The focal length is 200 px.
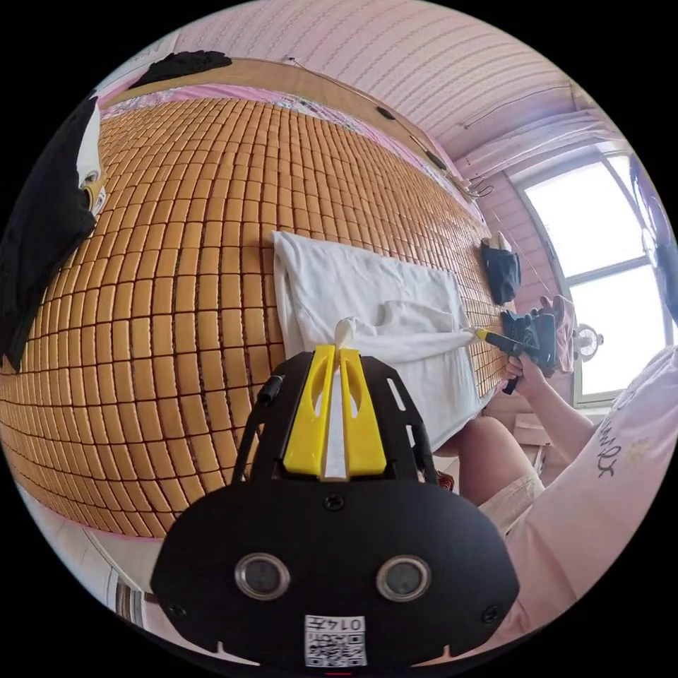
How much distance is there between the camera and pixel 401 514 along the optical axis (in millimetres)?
41

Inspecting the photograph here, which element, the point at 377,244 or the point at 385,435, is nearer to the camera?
the point at 385,435

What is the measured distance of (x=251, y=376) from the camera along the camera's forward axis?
19.7cm

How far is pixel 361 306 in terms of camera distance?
287 millimetres

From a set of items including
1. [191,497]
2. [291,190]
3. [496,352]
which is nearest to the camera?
[191,497]

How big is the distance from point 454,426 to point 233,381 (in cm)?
43.9

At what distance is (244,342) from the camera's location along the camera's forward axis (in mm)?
197

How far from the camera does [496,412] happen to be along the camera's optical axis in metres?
1.47

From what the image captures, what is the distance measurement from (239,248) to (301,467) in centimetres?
24.3

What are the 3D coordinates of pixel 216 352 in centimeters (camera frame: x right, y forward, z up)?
(-12.9, 18.1, -0.8)

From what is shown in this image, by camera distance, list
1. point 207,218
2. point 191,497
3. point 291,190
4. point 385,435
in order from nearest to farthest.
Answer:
point 385,435 < point 191,497 < point 207,218 < point 291,190

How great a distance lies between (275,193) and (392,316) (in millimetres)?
265

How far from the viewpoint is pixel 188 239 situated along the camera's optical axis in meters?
0.17

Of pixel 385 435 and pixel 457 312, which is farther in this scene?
pixel 457 312

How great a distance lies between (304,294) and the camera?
236 mm

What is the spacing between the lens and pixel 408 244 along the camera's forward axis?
15.92 inches

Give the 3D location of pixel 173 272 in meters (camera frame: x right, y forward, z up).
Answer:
(-0.184, 0.162, 0.078)

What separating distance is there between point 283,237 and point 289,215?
0.06 meters

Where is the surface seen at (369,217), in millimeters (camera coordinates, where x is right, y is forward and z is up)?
(54, 348, 251)

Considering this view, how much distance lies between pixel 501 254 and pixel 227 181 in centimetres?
94.6

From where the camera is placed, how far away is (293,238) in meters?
0.24

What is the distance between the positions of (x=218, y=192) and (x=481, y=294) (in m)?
0.80

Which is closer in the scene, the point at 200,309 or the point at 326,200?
the point at 200,309
